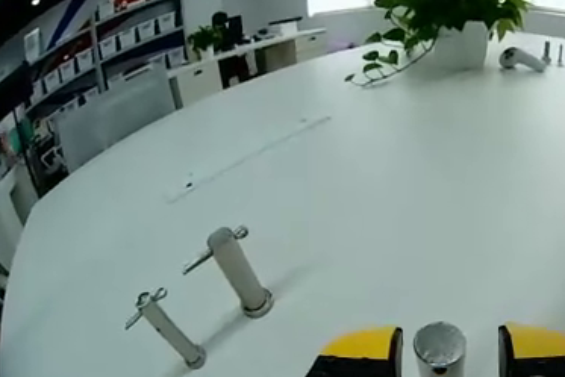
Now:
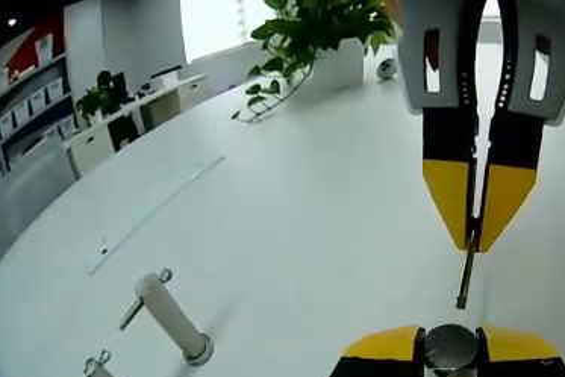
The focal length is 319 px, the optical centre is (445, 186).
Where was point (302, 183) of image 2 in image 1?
[404, 160]
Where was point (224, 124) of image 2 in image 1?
[337, 84]
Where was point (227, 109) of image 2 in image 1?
[342, 70]
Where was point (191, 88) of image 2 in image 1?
[309, 40]
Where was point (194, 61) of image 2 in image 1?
[316, 15]
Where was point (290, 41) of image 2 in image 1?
[413, 14]
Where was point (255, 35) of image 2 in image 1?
[378, 3]
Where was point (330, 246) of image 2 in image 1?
[419, 231]
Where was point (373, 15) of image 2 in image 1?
[502, 2]
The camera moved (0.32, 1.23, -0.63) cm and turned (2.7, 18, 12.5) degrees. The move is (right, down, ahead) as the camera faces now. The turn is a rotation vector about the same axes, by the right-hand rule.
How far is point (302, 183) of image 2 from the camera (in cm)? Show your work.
Match in image 1: (404, 160)
Lens distortion: too large to triangulate
Depth ≈ 33.3 cm
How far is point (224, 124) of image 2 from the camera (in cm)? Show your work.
Match in image 1: (337, 84)
Lens distortion: too large to triangulate
Depth ≈ 57.8 cm
